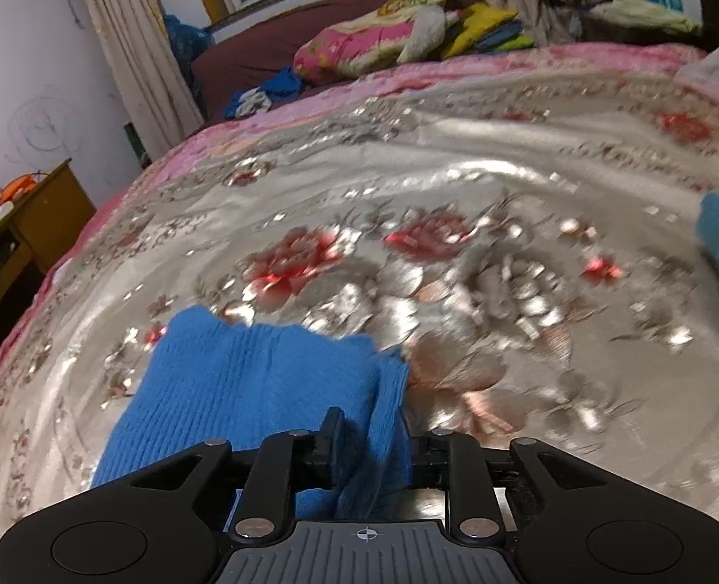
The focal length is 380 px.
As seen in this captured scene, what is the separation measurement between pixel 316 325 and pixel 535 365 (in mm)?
158

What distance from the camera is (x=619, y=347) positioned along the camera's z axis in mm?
190

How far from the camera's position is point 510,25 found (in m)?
1.184

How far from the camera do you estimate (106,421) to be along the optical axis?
27.6 centimetres

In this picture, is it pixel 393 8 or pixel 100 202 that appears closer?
pixel 393 8

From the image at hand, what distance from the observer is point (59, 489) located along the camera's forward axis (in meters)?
0.230

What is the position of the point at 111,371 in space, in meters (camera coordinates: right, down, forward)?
(-0.254, 0.076, 0.326)

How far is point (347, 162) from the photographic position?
47.8 cm

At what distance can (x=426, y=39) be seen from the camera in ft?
3.876

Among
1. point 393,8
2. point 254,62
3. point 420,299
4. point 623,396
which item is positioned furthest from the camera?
point 254,62

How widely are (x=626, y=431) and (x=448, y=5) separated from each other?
1691mm

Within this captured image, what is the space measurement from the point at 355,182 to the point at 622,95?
46.7 cm

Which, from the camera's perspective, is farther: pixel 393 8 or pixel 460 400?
pixel 393 8

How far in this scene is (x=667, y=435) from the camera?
0.140 metres

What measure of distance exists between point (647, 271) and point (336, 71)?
1.470m

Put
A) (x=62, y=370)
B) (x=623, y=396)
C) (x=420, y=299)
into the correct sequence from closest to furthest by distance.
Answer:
(x=623, y=396) → (x=420, y=299) → (x=62, y=370)

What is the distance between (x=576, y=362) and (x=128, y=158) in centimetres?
255.2

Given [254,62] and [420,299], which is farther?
[254,62]

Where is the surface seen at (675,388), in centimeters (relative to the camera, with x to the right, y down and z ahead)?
(17.7, 5.0, 15.5)

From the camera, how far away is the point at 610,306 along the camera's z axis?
8.42 inches

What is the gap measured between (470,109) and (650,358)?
0.447m

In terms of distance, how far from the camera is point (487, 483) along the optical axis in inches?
2.65

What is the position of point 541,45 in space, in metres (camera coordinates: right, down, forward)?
(0.737, -1.042, 1.219)
